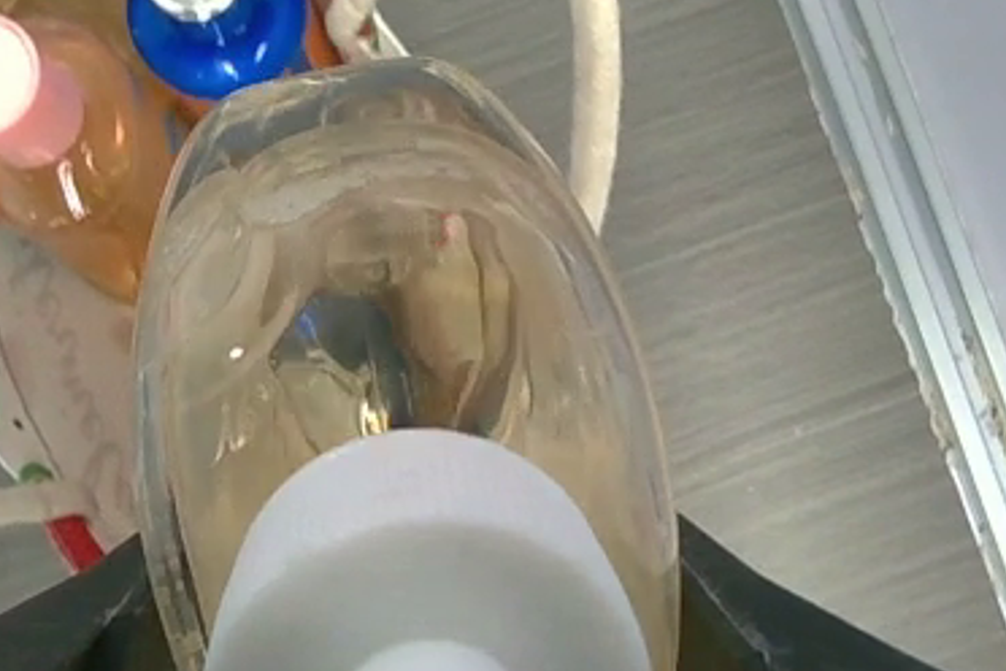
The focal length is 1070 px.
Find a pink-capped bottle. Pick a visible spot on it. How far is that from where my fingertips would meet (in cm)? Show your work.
Where the fingertips would meet: at (426, 510), depth: about 14.9 cm
Pink-capped bottle: at (52, 139), depth: about 27.4 cm
Forward = object depth - fingertip depth = 27.4 - 14.9 = 12.5 cm
Right of the fingertips: about -9.9 cm
Down from the fingertips: about -8.1 cm
Distance = sqrt(forward^2 + right^2 + down^2) = sqrt(12.5^2 + (-9.9)^2 + (-8.1)^2) = 17.9 cm
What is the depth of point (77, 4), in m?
0.336
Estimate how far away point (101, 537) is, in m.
0.324
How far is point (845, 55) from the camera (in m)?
0.457
